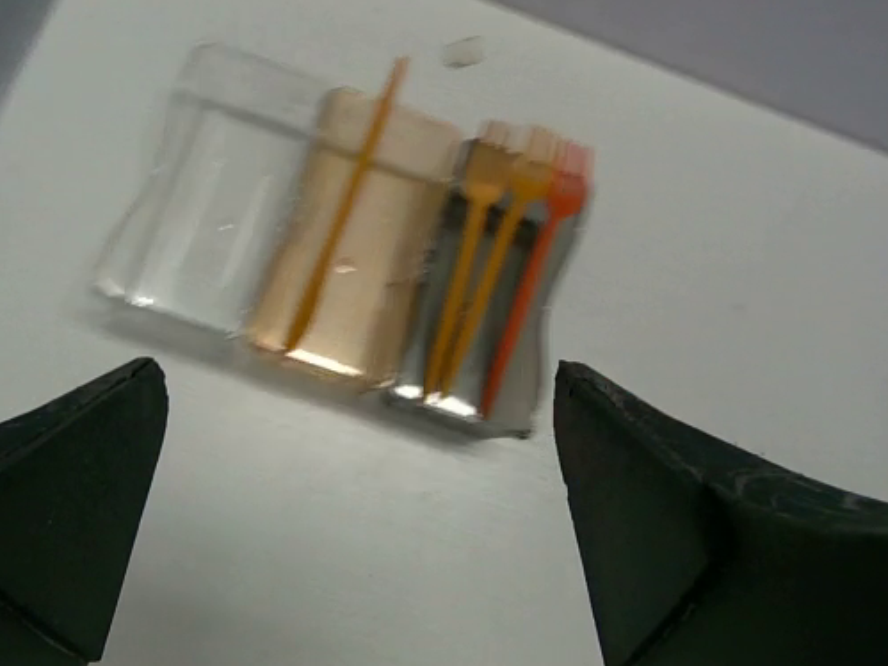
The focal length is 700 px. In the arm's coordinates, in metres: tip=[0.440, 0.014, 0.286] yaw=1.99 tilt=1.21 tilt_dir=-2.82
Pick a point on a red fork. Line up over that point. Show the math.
Red fork: pixel (534, 278)
Going straight down, the gripper lands at: (256, 468)
Offset right in the image ≈ 0.154 m
Offset up in the image ≈ 0.111 m
Image right, in the arm's axes = (cos(yaw), sin(yaw)) = (cos(1.99), sin(1.99)) = (-0.407, 0.913)
Image up, in the arm's axes = (-sin(yaw), cos(yaw)) = (-0.913, -0.407)
Move = offset right × image right + offset up × image up = 0.154 × (-0.407, 0.913) + 0.111 × (-0.913, -0.407) = (-0.164, 0.095) m
Goal = tip + move = (0.440, 0.014) + (-0.164, 0.095) = (0.276, 0.109) m
Distance to move = √((-0.164)² + 0.095²) = 0.190 m
Lined up already (within 0.02 m)? 0.190 ≥ 0.02, so no
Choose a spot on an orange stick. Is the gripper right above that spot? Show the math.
Orange stick: pixel (346, 209)
Going straight down, the gripper lands at: (256, 468)
Offset right in the image ≈ 0.039 m
Offset up in the image ≈ 0.145 m
Image right, in the arm's axes = (cos(yaw), sin(yaw)) = (cos(1.99), sin(1.99)) = (-0.407, 0.913)
Image up, in the arm's axes = (-sin(yaw), cos(yaw)) = (-0.913, -0.407)
Move = offset right × image right + offset up × image up = 0.039 × (-0.407, 0.913) + 0.145 × (-0.913, -0.407) = (-0.148, -0.023) m
Goal = tip + move = (0.440, 0.014) + (-0.148, -0.023) = (0.292, -0.009) m
Distance to move = √((-0.148)² + (-0.023)²) = 0.150 m
Lined up (within 0.02 m)? 0.150 ≥ 0.02, so no
